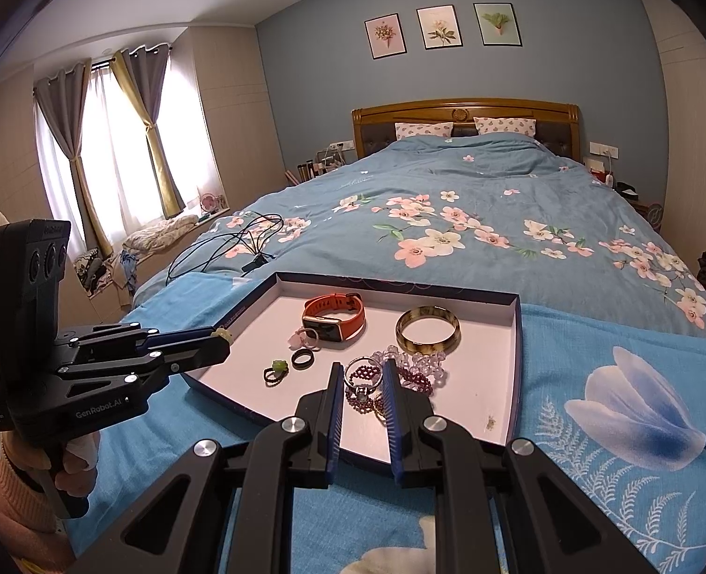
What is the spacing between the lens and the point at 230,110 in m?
2.121

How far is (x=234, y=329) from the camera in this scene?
0.318 metres

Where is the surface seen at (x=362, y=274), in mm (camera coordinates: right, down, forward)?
(17, -22, 526)

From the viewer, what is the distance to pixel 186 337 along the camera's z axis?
167 millimetres

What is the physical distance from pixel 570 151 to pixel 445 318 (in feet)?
6.754

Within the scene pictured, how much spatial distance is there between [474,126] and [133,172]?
2.734 m

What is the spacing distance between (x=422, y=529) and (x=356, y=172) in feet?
5.156

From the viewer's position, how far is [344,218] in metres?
0.708

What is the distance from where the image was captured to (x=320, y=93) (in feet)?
7.259

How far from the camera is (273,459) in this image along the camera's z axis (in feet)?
0.193

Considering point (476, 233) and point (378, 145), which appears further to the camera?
point (378, 145)

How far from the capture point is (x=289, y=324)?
324 millimetres

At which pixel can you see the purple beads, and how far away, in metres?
(365, 400), 0.216 metres

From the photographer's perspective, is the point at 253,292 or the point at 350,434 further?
the point at 253,292

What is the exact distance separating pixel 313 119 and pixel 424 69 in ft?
3.779

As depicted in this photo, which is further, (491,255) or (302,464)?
(491,255)

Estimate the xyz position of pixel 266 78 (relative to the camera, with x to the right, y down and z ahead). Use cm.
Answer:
(-91.4, -218.7, 232.2)

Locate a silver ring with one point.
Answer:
(363,372)

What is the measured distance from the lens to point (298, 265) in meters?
0.586
